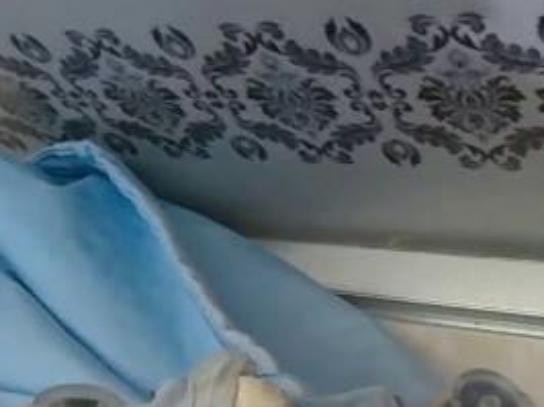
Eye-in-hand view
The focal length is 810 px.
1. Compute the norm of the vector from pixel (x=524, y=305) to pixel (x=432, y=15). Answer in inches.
4.7 in
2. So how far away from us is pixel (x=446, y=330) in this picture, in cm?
27.9 cm
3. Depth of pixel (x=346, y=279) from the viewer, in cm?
31.6 cm
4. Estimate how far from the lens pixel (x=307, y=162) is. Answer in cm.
29.5 cm
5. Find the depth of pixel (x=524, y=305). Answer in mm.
278 mm
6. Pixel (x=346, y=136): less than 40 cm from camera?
Yep
